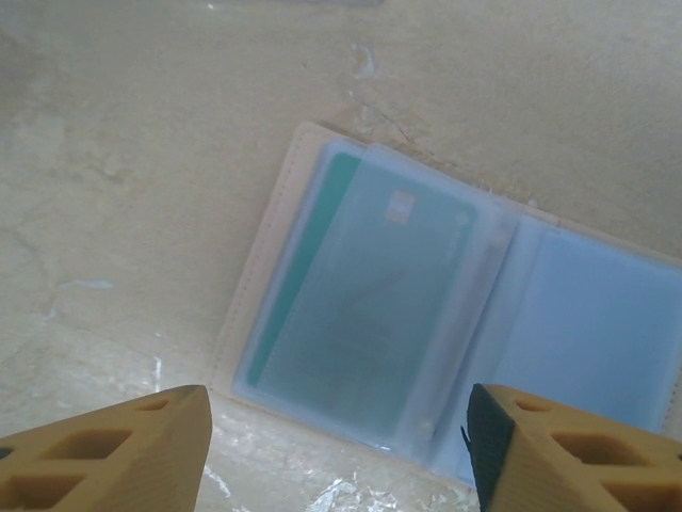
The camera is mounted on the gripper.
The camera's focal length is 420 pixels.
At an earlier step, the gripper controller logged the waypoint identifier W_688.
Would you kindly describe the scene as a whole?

An open holder with a pale border and translucent plastic sleeves lies on a mottled beige surface. A green card rests inside the sleeves on the left side. Two yellowish-orange gripper fingers extend into view from the lower corners.

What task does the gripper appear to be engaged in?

Approaching an open card holder

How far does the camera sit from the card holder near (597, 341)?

14.9 cm

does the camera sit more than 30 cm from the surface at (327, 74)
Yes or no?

no

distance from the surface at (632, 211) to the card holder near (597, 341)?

5.0 cm

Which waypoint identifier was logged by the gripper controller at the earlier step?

W_688

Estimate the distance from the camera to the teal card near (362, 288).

14.8 cm

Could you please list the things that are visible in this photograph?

An open card holder with clear sleeves, a green card, two gripper fingers and a beige surface are visible.

